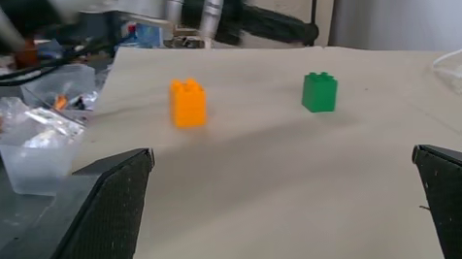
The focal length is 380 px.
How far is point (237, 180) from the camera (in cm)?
32.1
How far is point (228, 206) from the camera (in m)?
0.29
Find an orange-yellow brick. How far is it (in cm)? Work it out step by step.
Pixel: (188, 99)
Edges: (186, 81), (188, 126)
Apparent size = √((188 − 186)² + (126 − 81)²) = 45 px
Real size ≈ 4.8 cm
Distance = focal length × real size ÷ apparent size = 380 × 4.8 ÷ 45 = 40.5 cm
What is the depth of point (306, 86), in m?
0.49
